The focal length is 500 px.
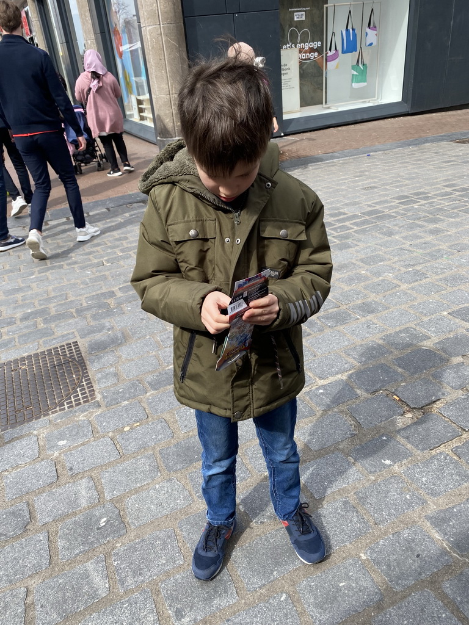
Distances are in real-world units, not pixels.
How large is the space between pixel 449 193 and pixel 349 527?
17.8ft

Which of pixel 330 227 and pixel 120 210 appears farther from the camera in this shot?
pixel 120 210

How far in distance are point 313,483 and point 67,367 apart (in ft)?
6.49

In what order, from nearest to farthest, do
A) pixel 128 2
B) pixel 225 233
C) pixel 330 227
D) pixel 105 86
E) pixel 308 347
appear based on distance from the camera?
1. pixel 225 233
2. pixel 308 347
3. pixel 330 227
4. pixel 105 86
5. pixel 128 2

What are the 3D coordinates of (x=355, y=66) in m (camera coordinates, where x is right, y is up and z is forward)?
(2.99, 6.07, 12.34)

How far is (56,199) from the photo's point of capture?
791 centimetres

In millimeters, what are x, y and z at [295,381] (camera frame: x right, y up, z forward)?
(227, -254, 1846)

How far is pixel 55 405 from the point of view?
3.16 meters

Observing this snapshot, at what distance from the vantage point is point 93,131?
8.61 meters

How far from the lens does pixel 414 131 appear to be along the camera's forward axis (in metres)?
10.5

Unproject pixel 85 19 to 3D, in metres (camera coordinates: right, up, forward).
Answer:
(-3.84, 7.54, 12.84)

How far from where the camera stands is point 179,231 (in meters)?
1.63

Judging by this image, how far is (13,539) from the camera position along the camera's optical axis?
2254mm

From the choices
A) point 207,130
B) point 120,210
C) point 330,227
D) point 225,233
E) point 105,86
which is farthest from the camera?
point 105,86

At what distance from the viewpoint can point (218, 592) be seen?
1938 mm

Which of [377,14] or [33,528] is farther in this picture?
[377,14]

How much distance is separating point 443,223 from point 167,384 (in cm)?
377

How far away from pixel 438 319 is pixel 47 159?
14.3 feet

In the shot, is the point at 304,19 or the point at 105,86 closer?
the point at 105,86

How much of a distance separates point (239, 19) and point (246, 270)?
9577 mm

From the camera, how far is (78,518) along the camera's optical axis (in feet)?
7.64

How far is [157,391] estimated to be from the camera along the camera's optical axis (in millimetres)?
3172

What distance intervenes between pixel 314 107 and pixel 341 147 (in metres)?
2.74
